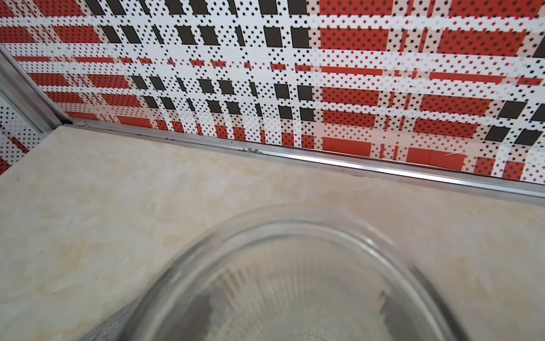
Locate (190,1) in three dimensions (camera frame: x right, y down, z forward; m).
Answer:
(-0.089, -0.174, 0.291)

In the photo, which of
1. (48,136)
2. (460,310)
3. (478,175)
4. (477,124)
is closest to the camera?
(460,310)

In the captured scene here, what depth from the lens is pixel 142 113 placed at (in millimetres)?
461

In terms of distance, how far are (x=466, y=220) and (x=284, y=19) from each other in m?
0.28

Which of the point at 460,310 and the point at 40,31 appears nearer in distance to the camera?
the point at 460,310

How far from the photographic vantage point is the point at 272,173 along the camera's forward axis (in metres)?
0.35

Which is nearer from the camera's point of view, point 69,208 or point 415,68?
point 415,68

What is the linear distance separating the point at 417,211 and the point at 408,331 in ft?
0.54

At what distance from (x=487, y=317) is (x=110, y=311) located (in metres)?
0.34

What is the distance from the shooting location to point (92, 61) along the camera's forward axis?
407 millimetres

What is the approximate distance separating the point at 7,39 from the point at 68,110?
126mm

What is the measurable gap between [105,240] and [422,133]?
1.305ft

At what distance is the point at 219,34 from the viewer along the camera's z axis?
310mm

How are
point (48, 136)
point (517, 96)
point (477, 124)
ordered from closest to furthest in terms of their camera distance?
1. point (517, 96)
2. point (477, 124)
3. point (48, 136)

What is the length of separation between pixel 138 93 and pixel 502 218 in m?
0.51

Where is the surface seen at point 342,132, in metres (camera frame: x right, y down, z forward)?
(0.100, -0.050, 0.363)

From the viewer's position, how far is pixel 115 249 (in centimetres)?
31.4

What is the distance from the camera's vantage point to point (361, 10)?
242 mm

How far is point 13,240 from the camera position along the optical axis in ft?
1.13

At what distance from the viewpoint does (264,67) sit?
0.33m

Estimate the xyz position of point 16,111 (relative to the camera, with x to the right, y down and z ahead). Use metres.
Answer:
(-0.434, -0.096, 0.486)

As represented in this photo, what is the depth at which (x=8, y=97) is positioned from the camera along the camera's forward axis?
46.1 centimetres
